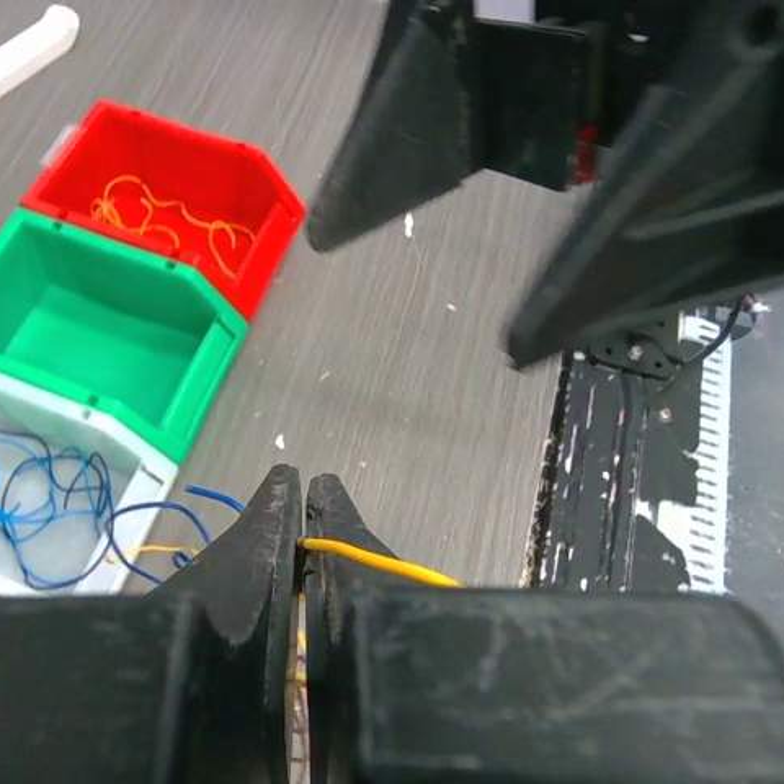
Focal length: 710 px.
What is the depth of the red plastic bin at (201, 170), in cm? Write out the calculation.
True size ≈ 18.3 cm
Opposite edges: (68, 141), (284, 250)
Size in pixels = √((284 - 68)² + (250 - 141)²) = 242 px
Depth = focal length × true size / size in pixels = 710 × 18.3 / 242 = 53.7 cm
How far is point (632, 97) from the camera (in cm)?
20.8
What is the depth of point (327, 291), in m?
0.582
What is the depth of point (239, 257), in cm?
58.5
